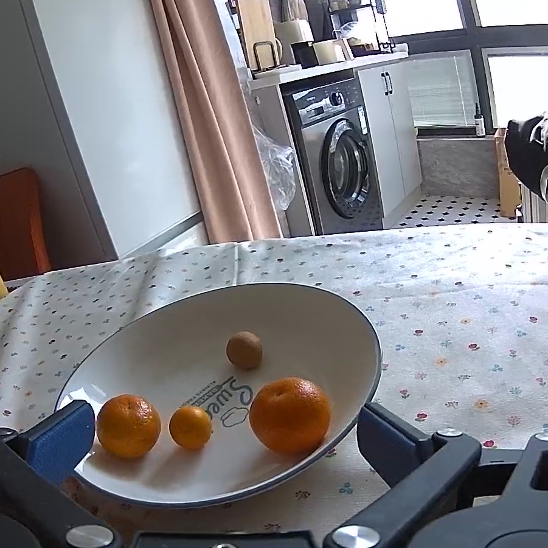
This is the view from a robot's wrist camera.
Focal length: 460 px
**Question:** If the white bowl at (168, 358) were picked up and set down at the small orange fruit at (289, 416), which way would it have moved across the image: left or right?
**Answer:** Right.

**Question:** Considering only width, is the small orange fruit at (289, 416) too wide to pass between fingers opened to 2 cm? (yes/no)
**Answer:** Yes.

**Question:** The small orange fruit at (289, 416) is staying where it is; to get the white bowl at (168, 358) there, must it go farther from the camera or closer to it?
**Answer:** Closer.

